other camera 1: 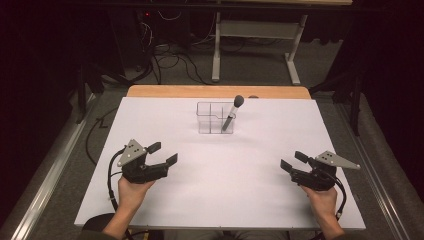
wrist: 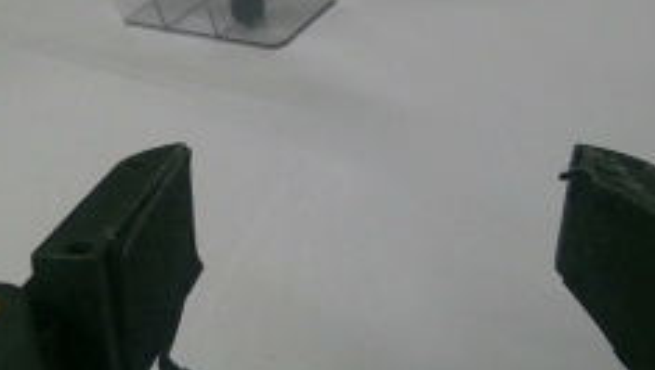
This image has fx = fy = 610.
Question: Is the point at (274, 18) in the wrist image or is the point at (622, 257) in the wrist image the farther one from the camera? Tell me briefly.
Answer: The point at (274, 18) in the wrist image is farther.

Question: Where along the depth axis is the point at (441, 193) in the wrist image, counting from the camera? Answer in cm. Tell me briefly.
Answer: It's 21.3 cm away.

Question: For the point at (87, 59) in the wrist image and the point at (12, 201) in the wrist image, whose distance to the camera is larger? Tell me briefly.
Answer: The point at (87, 59) in the wrist image sits farther back.

